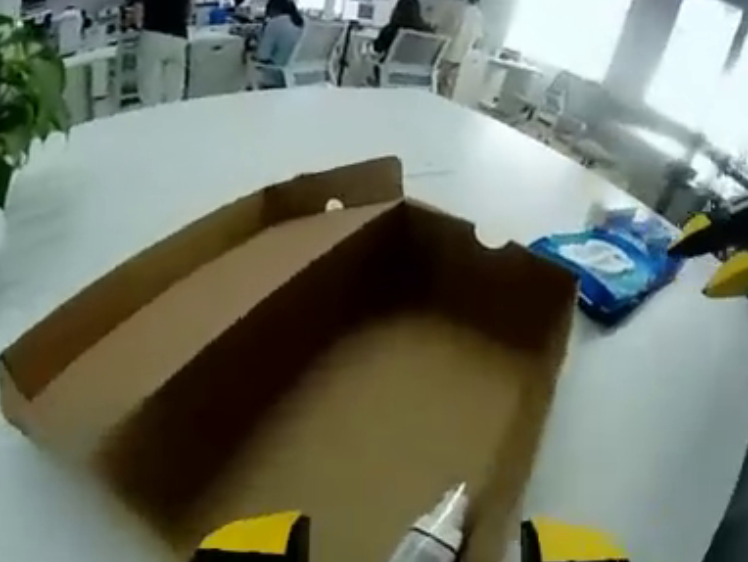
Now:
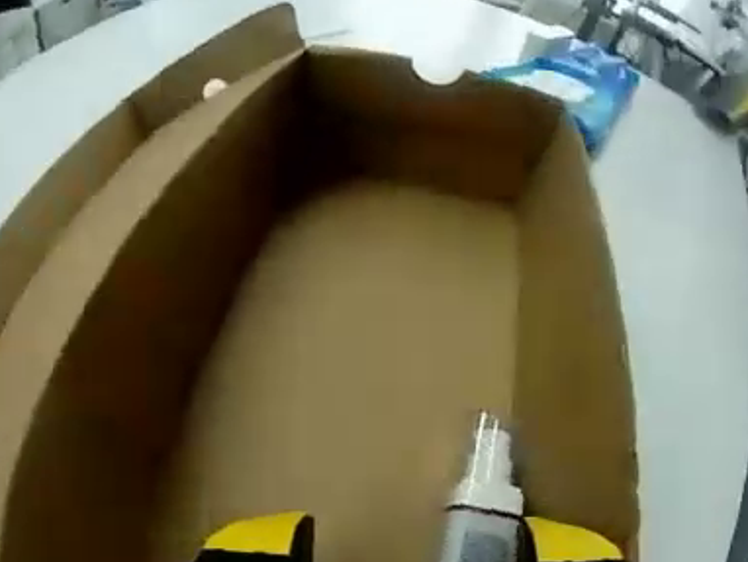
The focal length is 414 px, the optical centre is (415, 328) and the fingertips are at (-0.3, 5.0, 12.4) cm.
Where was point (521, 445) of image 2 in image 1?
[477, 512]
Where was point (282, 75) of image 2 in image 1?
[384, 216]
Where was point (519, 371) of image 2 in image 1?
[492, 468]
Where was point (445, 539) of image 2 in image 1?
[400, 550]
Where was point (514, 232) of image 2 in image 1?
[525, 370]
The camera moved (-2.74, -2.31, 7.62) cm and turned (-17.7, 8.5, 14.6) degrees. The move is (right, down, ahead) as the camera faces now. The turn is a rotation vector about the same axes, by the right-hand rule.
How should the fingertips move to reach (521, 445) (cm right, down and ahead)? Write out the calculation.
Match in image 1: (477, 512)
Lens distortion: too large to triangulate
Estimated depth ≈ 16.5 cm
Right of the camera ≈ 4.5 cm
Down from the camera ≈ 4.9 cm
Offset = (right, down, depth) - fingertips = (4.5, 4.9, 16.5) - (-0.3, 5.0, 12.4) = (4.8, -0.1, 4.1) cm
If I closed now, would that point be between the fingertips? no
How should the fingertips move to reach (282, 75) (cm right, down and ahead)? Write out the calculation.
Match in image 1: (384, 216)
Lens distortion: too large to triangulate
Estimated depth ≈ 17.5 cm
Right of the camera ≈ -6.8 cm
Down from the camera ≈ -13.0 cm
Offset = (right, down, depth) - fingertips = (-6.8, -13.0, 17.5) - (-0.3, 5.0, 12.4) = (-6.5, -18.0, 5.1) cm
If I closed now, would that point be between the fingertips? no
